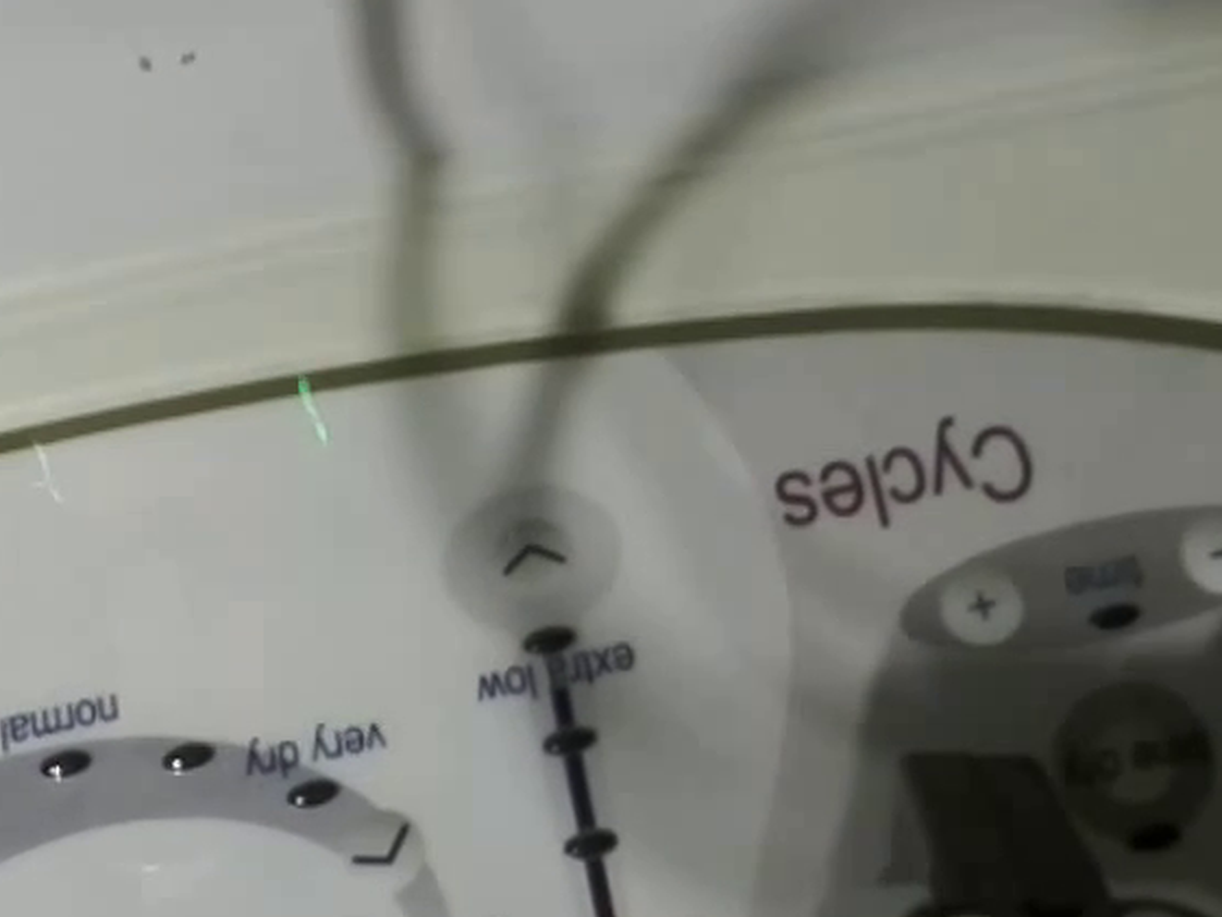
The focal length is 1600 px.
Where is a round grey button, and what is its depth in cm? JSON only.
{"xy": [1138, 752], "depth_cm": 19.5}
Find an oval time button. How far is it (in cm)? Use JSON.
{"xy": [1105, 587], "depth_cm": 19.7}
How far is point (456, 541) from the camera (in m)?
0.197
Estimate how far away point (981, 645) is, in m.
0.196
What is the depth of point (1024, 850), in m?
0.143
